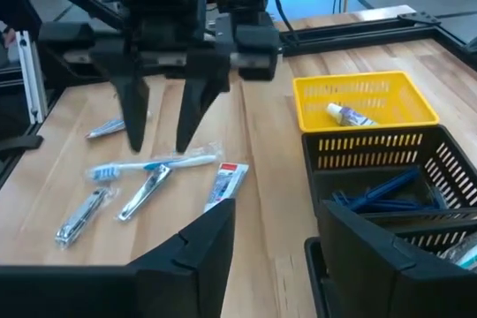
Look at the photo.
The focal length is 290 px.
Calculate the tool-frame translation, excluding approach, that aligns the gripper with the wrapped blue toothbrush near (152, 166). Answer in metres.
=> 0.141 to the left, 0.078 down
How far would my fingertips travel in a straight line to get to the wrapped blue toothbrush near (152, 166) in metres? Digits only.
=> 0.290
